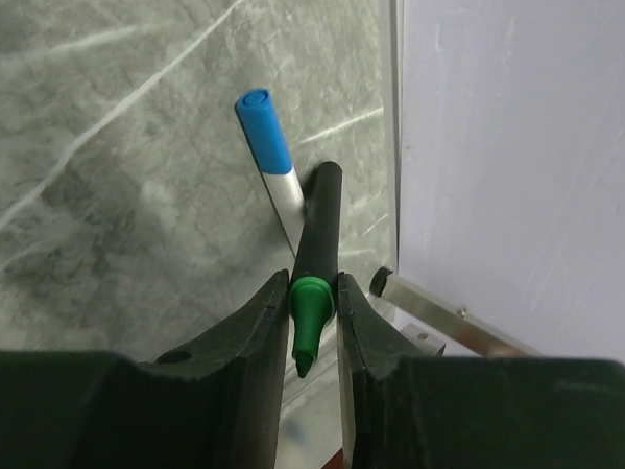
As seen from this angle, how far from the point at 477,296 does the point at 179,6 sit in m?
0.326

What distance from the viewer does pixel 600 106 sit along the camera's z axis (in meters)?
0.193

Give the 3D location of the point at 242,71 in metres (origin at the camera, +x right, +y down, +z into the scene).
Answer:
(-0.023, -0.053, 0.135)

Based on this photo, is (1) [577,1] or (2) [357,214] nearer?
(1) [577,1]

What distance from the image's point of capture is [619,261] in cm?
24.2

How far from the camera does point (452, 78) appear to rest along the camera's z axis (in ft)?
0.774

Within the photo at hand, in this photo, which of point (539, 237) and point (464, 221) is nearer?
point (539, 237)

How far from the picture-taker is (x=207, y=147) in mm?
136

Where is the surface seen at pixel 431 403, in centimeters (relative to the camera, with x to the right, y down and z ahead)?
(0.9, 1.3, 3.1)

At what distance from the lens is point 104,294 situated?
0.128 meters

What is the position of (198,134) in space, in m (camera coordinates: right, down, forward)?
(-0.036, -0.032, 0.131)

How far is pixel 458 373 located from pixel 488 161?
0.252 meters

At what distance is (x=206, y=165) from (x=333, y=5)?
80 mm

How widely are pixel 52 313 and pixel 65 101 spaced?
2.30 inches

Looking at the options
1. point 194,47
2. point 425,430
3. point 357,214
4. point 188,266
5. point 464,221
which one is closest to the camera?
point 425,430

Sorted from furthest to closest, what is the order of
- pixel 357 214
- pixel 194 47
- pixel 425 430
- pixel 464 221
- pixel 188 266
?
pixel 464 221, pixel 357 214, pixel 188 266, pixel 194 47, pixel 425 430

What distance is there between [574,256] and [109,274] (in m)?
0.269

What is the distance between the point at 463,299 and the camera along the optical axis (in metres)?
0.372

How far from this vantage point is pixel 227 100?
13.5 cm

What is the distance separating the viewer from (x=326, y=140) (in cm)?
18.7

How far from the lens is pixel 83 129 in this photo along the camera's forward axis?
0.103 meters

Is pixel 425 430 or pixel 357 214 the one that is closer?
pixel 425 430

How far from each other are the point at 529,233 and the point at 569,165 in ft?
0.207
